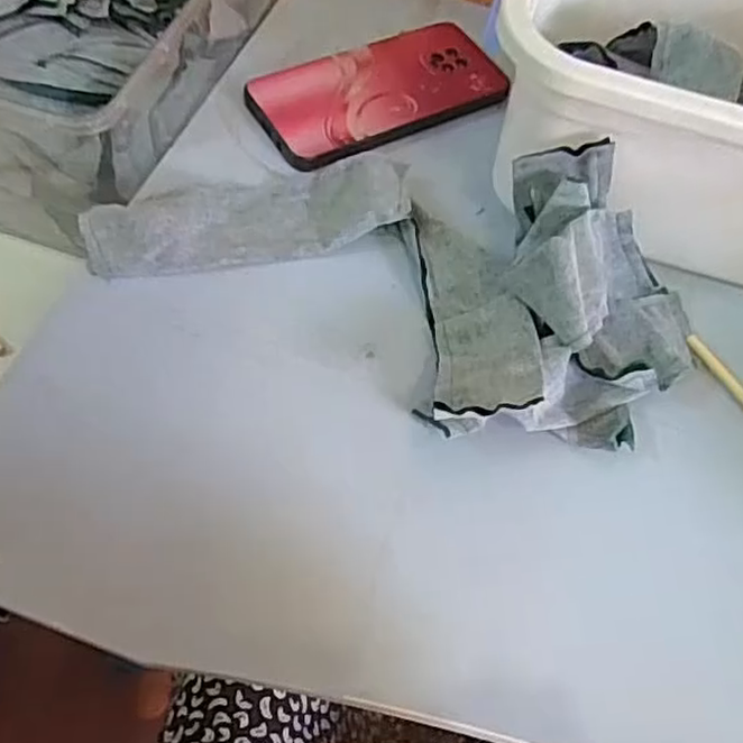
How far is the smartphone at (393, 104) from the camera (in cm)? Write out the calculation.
Edge pixels: (265, 131), (489, 57)
True size parallel to the image plane ≈ 15.2 cm
Size in the image = √((489 − 265)² + (131 − 57)²) = 236 px
Focal length ≈ 750 px
Depth = focal length × true size ÷ size in the image = 750 × 15.2 ÷ 236 = 48.3 cm
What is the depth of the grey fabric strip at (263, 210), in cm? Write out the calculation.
Edge pixels: (84, 248), (410, 197)
True size parallel to the image plane ≈ 18.4 cm
Size in the image = √((410 − 84)² + (248 − 197)²) = 330 px
Depth = focal length × true size ÷ size in the image = 750 × 18.4 ÷ 330 = 41.8 cm
